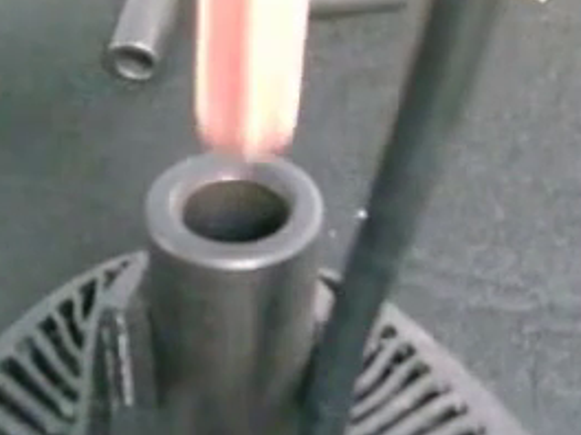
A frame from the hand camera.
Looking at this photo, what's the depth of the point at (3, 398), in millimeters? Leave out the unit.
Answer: 98
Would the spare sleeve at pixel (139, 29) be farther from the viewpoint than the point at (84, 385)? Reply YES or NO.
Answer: YES
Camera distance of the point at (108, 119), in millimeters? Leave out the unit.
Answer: 304
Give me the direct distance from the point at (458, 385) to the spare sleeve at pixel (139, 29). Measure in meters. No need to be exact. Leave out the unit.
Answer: 0.22
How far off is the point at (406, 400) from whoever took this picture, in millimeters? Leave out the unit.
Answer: 102
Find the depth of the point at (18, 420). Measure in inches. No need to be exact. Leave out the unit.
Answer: 4
